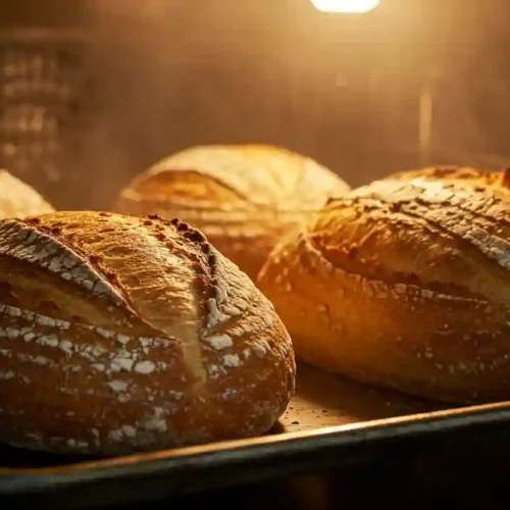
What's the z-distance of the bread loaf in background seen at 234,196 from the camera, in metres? 1.289
